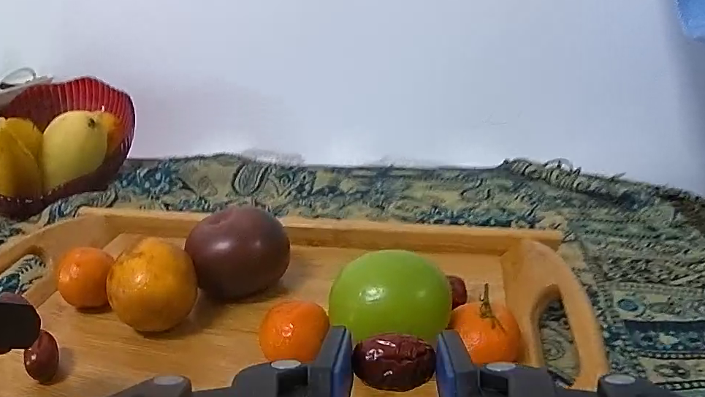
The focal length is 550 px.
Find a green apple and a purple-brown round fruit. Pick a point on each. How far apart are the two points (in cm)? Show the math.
Green apple: pixel (386, 292), depth ≈ 24.4 cm
Purple-brown round fruit: pixel (240, 248), depth ≈ 30.6 cm
Offset across the image ≈ 8.7 cm
Depth offset = 30.6 − 24.4 = 6.2 cm
Straight-line distance = √(offset across the image² + depth offset²) = √(8.7² + 6.2²) = 10.7 cm
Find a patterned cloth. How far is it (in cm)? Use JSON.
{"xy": [703, 318], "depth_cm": 31.5}
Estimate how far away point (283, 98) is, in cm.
70.0
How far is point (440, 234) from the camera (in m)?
0.37
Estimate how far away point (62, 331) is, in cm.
27.6
